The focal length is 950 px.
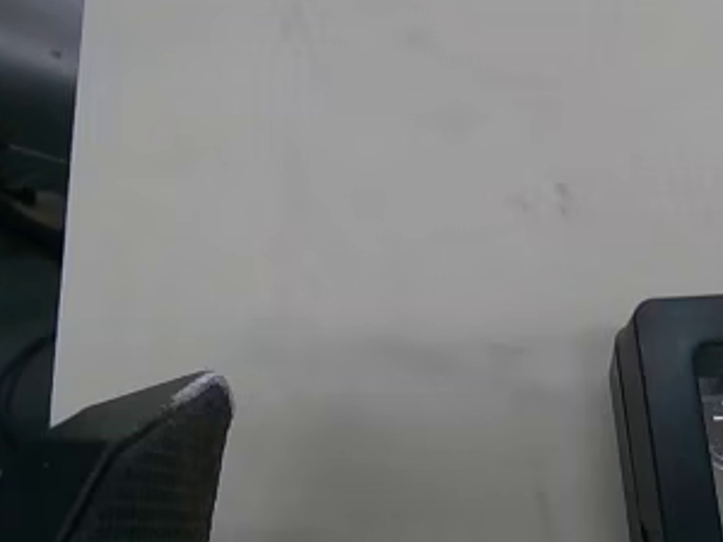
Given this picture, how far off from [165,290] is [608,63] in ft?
0.239

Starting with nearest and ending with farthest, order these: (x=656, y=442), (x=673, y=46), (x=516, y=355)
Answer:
(x=656, y=442) < (x=516, y=355) < (x=673, y=46)

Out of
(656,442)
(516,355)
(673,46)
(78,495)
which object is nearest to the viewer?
(78,495)

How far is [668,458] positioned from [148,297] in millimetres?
72

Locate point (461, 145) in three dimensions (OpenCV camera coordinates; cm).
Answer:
(1.5, -1.8, 13.8)

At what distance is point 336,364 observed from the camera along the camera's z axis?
124 millimetres

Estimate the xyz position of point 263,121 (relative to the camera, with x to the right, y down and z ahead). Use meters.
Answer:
(-0.014, -0.021, 0.143)

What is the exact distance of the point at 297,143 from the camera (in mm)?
141

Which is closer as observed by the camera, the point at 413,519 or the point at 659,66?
the point at 413,519

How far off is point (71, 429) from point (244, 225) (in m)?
0.061

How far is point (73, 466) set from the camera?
0.072 meters

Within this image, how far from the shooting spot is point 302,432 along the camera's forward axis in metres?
0.120

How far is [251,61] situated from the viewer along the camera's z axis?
0.149 meters

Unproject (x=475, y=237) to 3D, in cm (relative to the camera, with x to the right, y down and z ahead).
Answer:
(1.6, -0.4, 13.1)

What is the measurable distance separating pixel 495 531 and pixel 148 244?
62 mm

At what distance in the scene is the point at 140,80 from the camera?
0.488 ft

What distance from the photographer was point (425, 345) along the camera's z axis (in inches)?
4.87

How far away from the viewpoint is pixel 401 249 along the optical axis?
131mm

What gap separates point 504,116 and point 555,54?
0.014 metres

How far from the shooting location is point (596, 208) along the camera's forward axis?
13.0 cm

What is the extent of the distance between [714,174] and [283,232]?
2.42 inches

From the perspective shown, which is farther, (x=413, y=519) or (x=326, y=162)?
(x=326, y=162)
